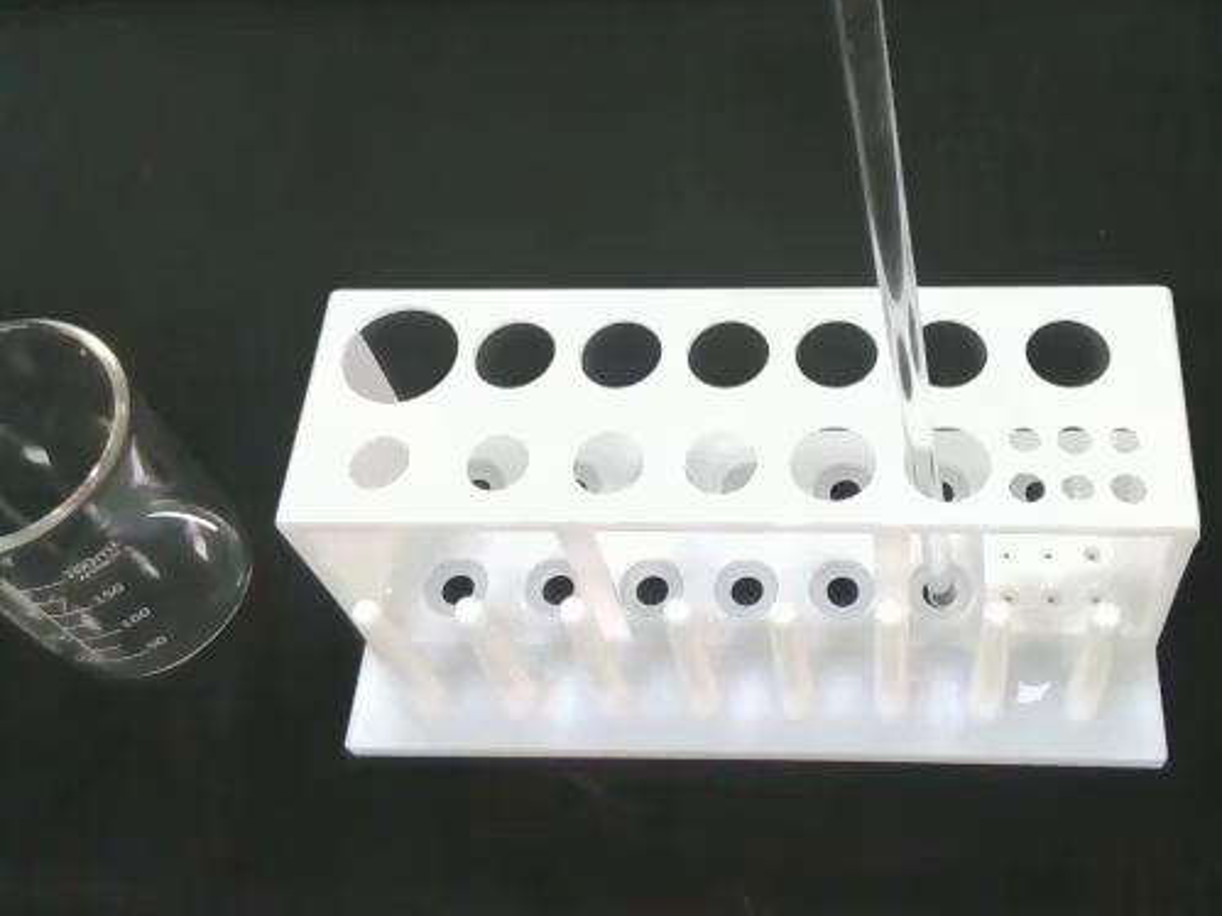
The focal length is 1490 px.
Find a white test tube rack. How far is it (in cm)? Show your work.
Pixel: (569, 500)
Endpoints: (280, 526), (1196, 526)
Size in pixels = 1196 - 280 = 916 px
Real size ≈ 22.4 cm
Depth = focal length * real size / size in pixels = 1490 * 22.4 / 916 = 36.4 cm
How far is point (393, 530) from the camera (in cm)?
37.2
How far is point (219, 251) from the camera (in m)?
0.527
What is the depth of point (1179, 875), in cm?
39.8
